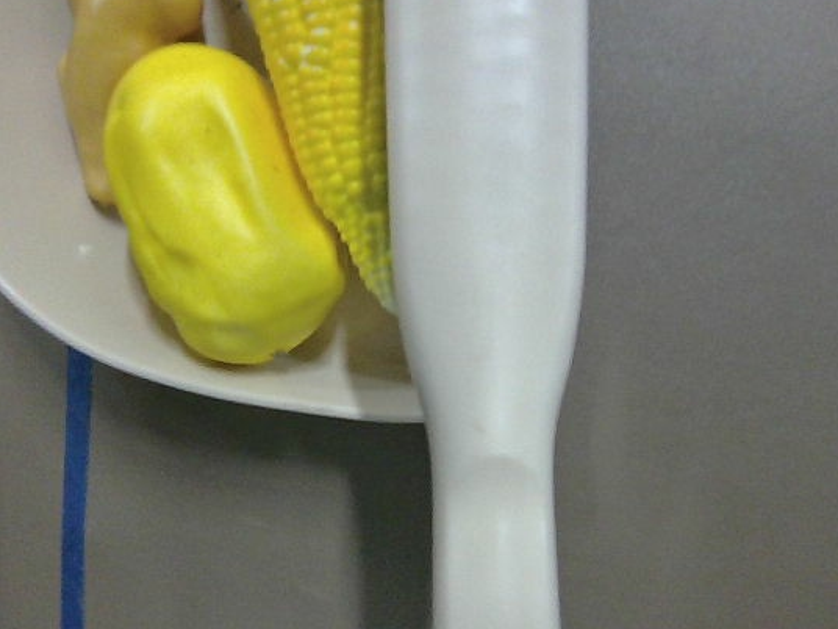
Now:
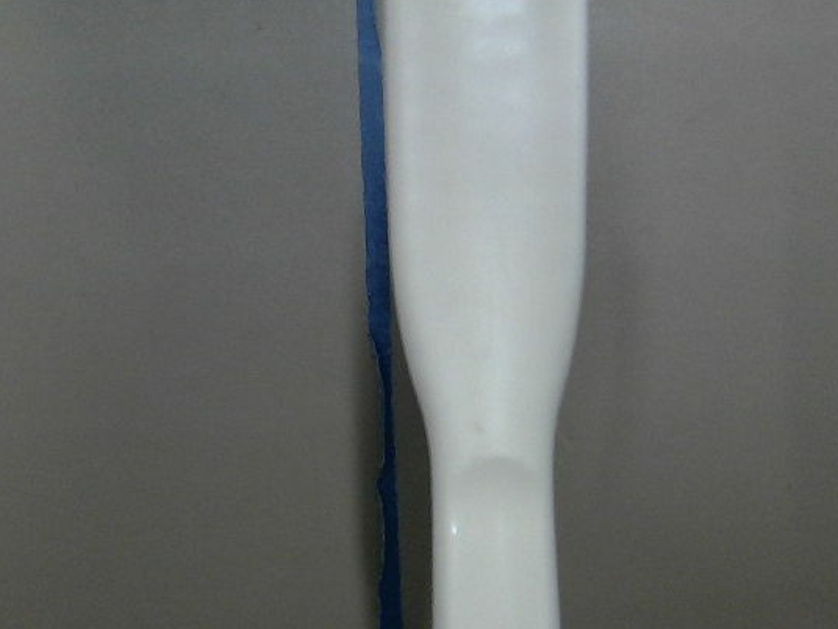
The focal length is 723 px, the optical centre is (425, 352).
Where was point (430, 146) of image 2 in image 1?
moved
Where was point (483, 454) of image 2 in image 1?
moved
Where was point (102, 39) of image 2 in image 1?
out of view
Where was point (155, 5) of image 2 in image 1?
out of view
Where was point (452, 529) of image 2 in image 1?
moved
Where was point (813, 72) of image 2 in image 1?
out of view
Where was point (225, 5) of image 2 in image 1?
out of view
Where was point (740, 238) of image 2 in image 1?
out of view
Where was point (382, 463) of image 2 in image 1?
out of view
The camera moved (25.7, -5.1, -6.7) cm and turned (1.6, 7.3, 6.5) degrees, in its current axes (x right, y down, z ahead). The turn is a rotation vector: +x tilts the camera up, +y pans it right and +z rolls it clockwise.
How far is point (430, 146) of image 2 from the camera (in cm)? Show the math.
In image 1: it moved, so can't triangulate
Depth by eye ~ 15.7 cm
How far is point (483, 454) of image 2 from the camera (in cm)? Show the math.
In image 1: it moved, so can't triangulate
Depth by eye ~ 15.3 cm
